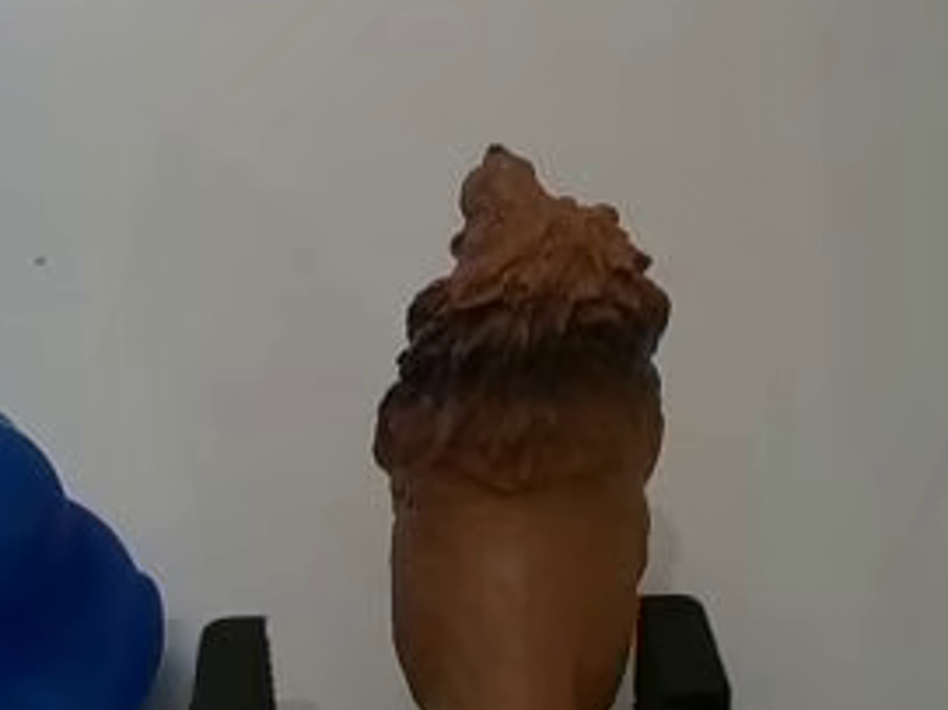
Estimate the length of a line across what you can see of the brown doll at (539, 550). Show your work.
Real size: about 3.1 cm
Edges: (394, 533), (644, 563)
Size in the image = sqrt((644 - 394)^2 + (563 - 533)^2) = 252 px
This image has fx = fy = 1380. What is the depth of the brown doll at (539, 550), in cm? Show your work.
Distance = focal length * real size / size in the image = 1380 * 3.1 / 252 = 17.0 cm
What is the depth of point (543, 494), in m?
0.165
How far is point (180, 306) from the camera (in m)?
0.235
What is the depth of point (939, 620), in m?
0.207
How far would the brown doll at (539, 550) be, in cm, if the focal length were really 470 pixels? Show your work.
Distance = focal length * real size / size in the image = 470 * 3.1 / 252 = 5.8 cm
